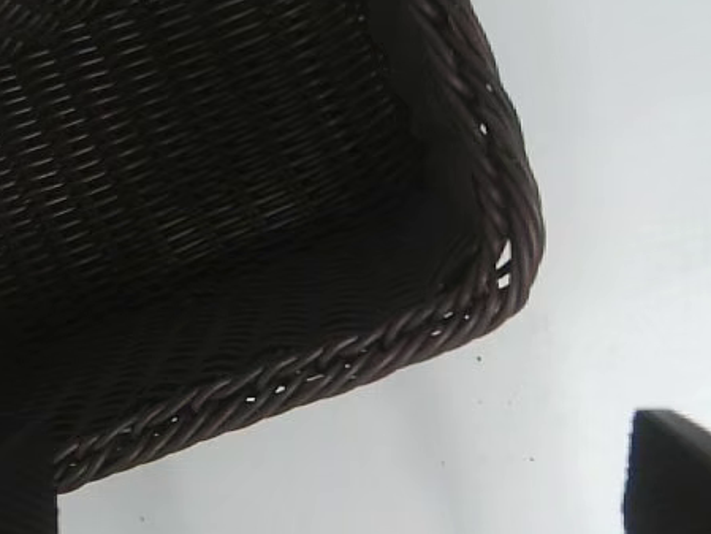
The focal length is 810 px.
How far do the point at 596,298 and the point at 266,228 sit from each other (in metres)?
0.125

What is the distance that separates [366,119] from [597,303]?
109 mm

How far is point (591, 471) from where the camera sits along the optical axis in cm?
30.8

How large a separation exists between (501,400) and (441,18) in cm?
15.8

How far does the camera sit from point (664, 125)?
29.9 centimetres

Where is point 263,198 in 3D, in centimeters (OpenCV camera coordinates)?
(-3.5, -2.6, 30.7)

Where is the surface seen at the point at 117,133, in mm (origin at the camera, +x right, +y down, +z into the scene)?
(-93, -52, 315)

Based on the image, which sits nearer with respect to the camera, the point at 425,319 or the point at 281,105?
the point at 425,319

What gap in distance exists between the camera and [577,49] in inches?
11.84

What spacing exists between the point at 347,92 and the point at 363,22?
0.082ft

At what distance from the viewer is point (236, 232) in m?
0.310

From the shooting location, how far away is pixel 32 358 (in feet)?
1.017

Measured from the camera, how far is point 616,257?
30.3 cm

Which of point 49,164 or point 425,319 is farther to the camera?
point 49,164

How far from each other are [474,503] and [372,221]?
0.377ft

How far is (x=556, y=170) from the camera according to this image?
0.303 metres

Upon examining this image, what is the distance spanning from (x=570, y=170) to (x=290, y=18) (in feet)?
0.385

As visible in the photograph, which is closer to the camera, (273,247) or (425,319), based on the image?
(425,319)

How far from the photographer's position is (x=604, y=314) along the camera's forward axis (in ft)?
1.000

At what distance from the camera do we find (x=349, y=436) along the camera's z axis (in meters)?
0.317

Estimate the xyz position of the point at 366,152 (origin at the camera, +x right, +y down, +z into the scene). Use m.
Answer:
(0.004, -0.042, 0.302)
